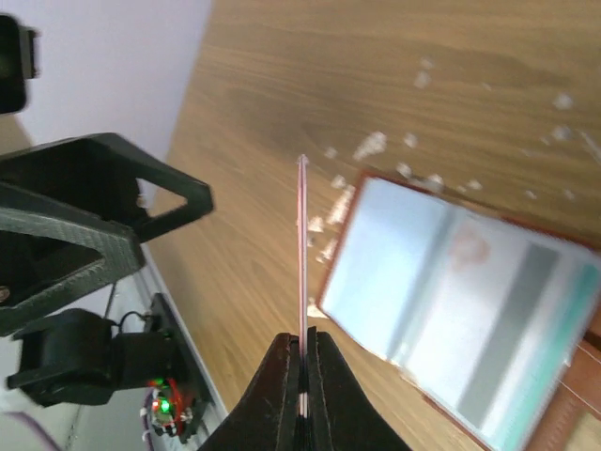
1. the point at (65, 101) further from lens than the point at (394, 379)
yes
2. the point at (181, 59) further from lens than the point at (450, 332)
yes
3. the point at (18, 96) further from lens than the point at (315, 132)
no
